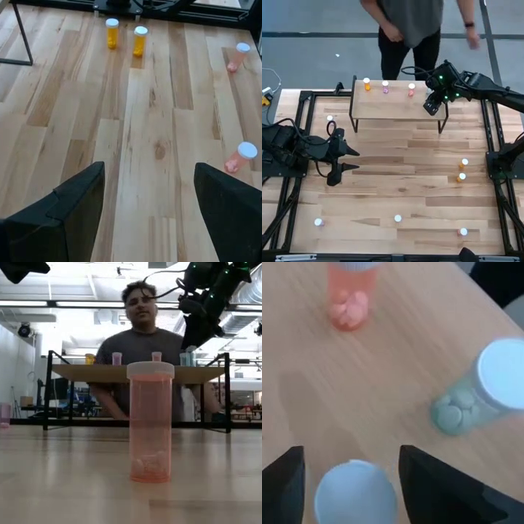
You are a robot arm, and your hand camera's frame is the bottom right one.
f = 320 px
the white-capped bottle at pixel column 356, row 504 depth value ... 4 in
the red bottle at pixel column 352, row 285 depth value ... 6 in
pixel column 332, row 349 depth value ... 7 in
pixel column 262, row 445 depth value ... 6 in
pixel column 367, row 453 depth value ... 6 in
pixel column 449, row 449 depth value ... 7 in
distance camera to pixel column 263, row 317 ... 7 in
